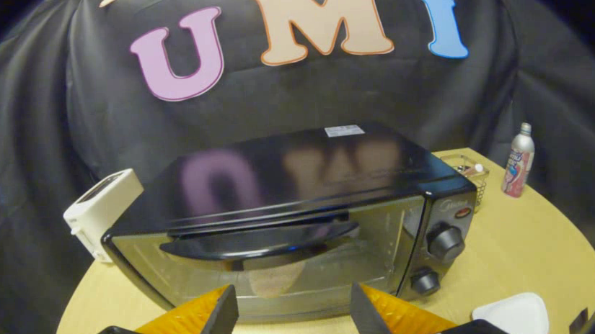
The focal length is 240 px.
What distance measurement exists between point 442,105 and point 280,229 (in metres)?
0.713

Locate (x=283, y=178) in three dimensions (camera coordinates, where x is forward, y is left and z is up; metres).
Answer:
(0.194, 0.012, -0.010)

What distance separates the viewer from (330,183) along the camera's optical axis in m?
0.173

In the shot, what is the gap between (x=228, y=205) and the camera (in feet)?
0.538

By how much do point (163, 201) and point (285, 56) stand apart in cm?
51.8

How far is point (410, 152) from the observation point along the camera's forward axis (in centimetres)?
21.3

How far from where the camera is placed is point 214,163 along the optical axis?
268 millimetres

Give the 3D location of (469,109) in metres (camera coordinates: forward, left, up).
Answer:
(0.613, -0.562, 0.246)

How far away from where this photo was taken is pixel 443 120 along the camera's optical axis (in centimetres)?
63.5

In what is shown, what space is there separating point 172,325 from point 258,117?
60.1cm

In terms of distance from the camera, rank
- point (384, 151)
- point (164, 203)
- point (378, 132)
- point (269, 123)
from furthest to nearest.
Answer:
point (269, 123)
point (378, 132)
point (384, 151)
point (164, 203)

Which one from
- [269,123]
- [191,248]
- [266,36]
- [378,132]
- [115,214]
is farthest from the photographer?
[269,123]

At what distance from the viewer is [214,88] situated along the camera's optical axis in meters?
0.579

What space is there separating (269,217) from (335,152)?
119 millimetres

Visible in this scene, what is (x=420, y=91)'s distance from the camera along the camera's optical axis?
0.595m

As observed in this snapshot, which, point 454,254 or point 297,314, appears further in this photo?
point 297,314

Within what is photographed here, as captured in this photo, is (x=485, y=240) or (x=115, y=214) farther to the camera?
(x=115, y=214)

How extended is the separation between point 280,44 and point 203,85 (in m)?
0.235

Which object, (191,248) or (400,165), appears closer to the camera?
(191,248)

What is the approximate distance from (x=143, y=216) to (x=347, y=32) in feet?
2.066

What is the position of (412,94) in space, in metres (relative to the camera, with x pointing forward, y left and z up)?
(0.601, -0.329, 0.252)

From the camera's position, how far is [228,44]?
0.523 metres

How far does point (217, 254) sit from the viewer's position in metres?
0.120
